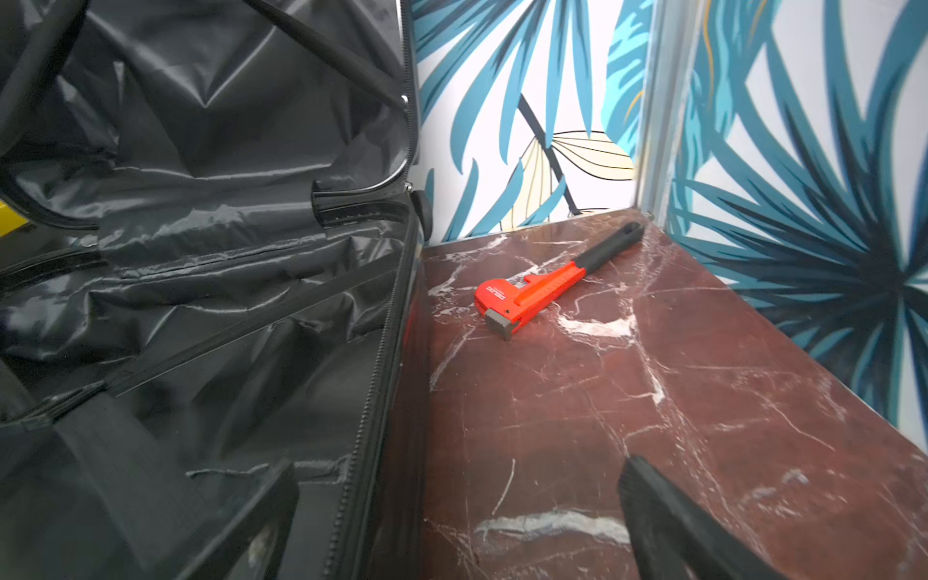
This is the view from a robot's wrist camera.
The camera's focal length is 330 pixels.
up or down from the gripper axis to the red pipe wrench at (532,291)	down
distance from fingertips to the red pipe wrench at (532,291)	0.24m
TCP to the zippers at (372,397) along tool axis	0.04m
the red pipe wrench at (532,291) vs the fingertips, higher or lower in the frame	higher
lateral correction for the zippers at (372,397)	0.04m left
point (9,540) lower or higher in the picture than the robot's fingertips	lower
